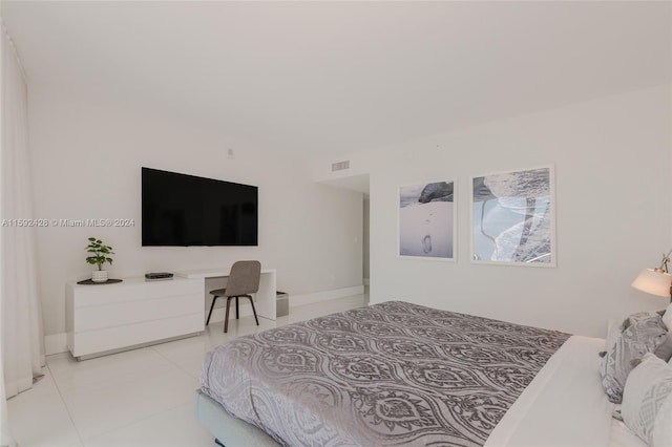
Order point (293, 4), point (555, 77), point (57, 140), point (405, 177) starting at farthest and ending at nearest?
point (405, 177)
point (57, 140)
point (555, 77)
point (293, 4)

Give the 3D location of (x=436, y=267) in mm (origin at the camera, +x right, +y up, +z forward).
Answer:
(1313, -570, 4082)

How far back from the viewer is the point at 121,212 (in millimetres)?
3539

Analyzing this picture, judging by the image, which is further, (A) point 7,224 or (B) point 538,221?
(B) point 538,221

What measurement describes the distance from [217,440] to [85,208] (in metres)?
2.92

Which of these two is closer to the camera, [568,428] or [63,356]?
[568,428]

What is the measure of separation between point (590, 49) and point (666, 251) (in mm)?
1847

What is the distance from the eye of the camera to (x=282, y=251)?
520 centimetres

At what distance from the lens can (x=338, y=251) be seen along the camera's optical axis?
6094 millimetres

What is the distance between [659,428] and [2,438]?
277cm

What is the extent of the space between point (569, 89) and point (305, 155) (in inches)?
146

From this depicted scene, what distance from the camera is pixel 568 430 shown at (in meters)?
1.03

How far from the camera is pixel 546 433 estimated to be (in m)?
1.01

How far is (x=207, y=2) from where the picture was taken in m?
1.86

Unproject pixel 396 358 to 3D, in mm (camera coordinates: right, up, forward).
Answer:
(310, -693, 1602)

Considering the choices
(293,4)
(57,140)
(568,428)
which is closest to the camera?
(568,428)

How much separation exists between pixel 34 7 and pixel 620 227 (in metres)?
4.82

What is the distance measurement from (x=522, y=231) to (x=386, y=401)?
9.67ft

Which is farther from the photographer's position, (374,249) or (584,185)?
(374,249)

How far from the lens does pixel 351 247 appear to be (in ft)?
20.9

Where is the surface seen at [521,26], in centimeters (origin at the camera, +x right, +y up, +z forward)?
(121, 128, 203)

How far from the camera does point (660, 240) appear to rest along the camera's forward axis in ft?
8.85

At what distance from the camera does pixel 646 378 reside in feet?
3.56
